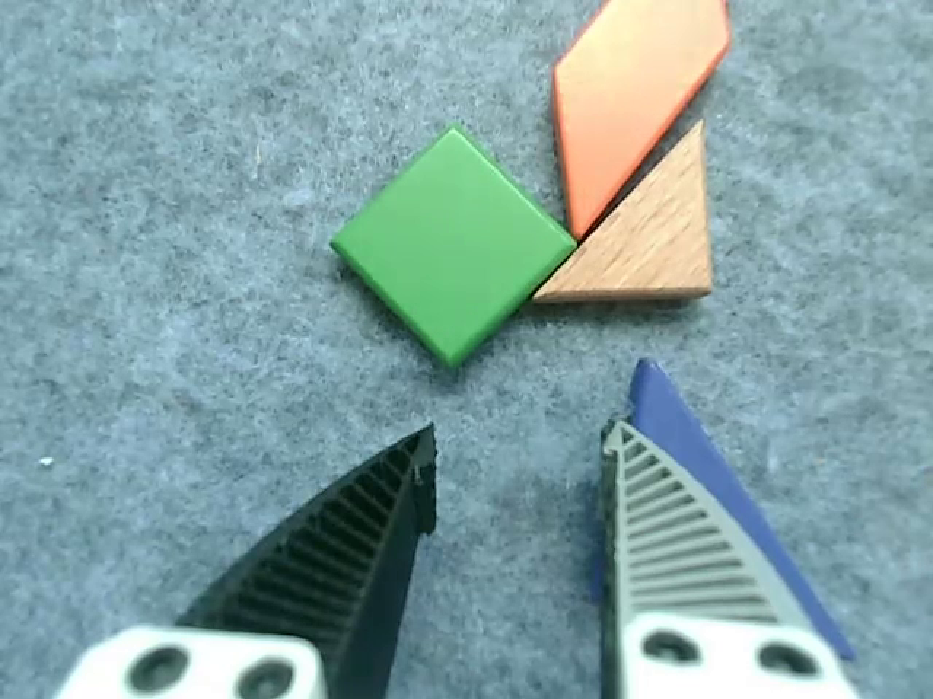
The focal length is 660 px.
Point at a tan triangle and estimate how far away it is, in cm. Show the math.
Position in the image: (649, 251)
Opposite edges: (615, 208), (705, 293)
Apparent size = √((705 - 615)² + (293 - 208)²) = 124 px
Physical size ≈ 2.4 cm
Distance = focal length × physical size / apparent size = 660 × 2.4 / 124 = 12.8 cm
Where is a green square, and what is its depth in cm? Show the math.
Position in the image: (452, 243)
Opposite edges: (392, 181), (515, 308)
Apparent size = √((515 - 392)² + (308 - 181)²) = 177 px
Physical size ≈ 3.5 cm
Distance = focal length × physical size / apparent size = 660 × 3.5 / 177 = 13.1 cm
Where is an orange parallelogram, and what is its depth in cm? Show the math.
Position in the image: (630, 73)
Opposite edges: (566, 54), (664, 130)
Apparent size = √((664 - 566)² + (130 - 54)²) = 124 px
Physical size ≈ 2.5 cm
Distance = focal length × physical size / apparent size = 660 × 2.5 / 124 = 13.3 cm
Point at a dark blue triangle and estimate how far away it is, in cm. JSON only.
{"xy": [662, 415], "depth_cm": 12.1}
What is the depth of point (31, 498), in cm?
13.6
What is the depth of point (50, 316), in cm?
13.9
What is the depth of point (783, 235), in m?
0.135
